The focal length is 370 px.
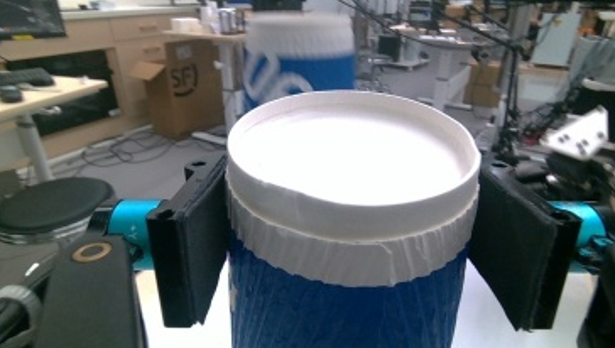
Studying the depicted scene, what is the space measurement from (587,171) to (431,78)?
431.5 centimetres

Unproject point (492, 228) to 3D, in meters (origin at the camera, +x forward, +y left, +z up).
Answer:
(0.087, -0.044, -0.013)

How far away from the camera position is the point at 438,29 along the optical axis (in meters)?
1.541

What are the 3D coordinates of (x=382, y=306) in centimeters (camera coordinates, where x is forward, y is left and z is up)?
(7.3, -1.5, -2.7)

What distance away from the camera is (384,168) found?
0.083 meters

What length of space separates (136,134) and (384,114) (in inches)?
114.10

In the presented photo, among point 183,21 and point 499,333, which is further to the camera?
point 183,21

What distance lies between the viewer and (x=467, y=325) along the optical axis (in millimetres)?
434

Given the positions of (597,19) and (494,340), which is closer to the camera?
(494,340)

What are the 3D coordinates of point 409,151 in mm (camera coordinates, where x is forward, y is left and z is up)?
(90, -25, 6)

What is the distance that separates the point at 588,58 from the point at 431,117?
10.761ft

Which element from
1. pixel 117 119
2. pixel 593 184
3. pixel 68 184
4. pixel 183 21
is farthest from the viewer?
pixel 117 119

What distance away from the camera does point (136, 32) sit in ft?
8.562

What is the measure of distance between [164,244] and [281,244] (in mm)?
23

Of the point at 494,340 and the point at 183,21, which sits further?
the point at 183,21

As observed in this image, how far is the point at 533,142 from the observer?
265.8cm

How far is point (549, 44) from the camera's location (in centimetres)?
485.5

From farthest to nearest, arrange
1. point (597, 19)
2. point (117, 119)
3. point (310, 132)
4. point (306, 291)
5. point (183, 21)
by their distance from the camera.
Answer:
point (597, 19)
point (117, 119)
point (183, 21)
point (310, 132)
point (306, 291)

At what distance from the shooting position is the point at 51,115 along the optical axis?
2.277m

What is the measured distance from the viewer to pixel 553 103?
2800mm

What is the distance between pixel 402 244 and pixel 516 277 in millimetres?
30

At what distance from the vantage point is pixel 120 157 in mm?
2342
